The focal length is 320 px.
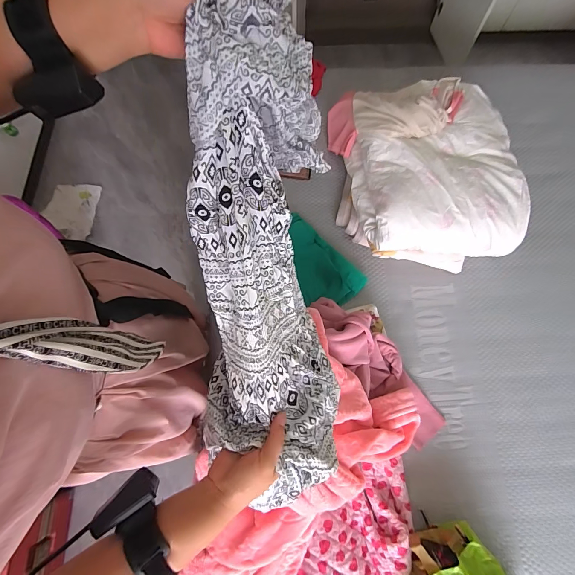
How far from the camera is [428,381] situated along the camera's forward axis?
776mm

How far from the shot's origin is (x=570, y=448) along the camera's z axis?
721 mm

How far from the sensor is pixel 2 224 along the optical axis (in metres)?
0.21

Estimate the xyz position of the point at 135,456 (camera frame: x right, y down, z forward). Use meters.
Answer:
(-0.217, 0.240, 0.455)

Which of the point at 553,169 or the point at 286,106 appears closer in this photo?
the point at 286,106

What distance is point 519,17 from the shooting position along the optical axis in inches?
64.32

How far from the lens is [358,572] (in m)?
0.62

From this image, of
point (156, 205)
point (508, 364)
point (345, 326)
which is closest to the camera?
point (345, 326)

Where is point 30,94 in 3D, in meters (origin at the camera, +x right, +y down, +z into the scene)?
(-0.225, -0.169, 0.279)

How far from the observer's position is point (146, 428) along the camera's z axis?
0.45m

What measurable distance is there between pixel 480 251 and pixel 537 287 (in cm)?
20.8

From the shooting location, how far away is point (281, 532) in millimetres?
569

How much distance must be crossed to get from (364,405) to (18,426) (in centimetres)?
53.3

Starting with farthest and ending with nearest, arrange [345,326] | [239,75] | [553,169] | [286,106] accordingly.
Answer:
[553,169] → [345,326] → [286,106] → [239,75]

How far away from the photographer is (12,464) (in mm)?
187

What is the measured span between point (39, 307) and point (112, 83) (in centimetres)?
195.3

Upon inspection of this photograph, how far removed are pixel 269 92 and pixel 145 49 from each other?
120mm

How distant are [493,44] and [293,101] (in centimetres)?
211.5

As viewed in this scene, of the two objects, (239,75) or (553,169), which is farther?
(553,169)

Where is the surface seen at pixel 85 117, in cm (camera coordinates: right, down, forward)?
(-104.9, -88.3, 166.0)

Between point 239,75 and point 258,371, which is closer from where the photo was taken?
point 239,75

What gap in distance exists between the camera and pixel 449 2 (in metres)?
1.54

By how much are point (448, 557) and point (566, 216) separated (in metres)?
0.92
